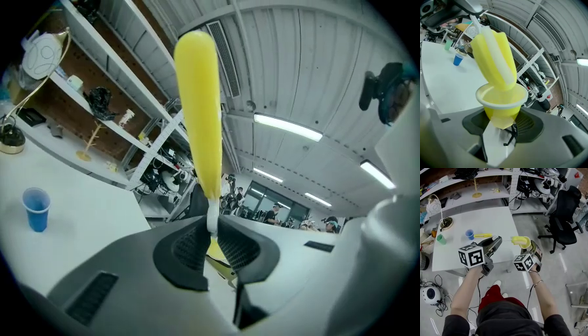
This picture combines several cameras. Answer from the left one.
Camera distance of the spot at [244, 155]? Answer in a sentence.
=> In camera coordinates, the spot at [244, 155] has a depth of 399 cm.
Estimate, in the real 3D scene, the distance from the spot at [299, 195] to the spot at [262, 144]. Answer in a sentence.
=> The spot at [299, 195] and the spot at [262, 144] are 391 cm apart.
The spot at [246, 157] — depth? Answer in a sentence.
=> Looking through the camera, the spot at [246, 157] is about 396 cm away.
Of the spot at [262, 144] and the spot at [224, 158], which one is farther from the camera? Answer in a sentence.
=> Measured from the camera, the farther of the spot at [224, 158] and the spot at [262, 144] is the spot at [224, 158].
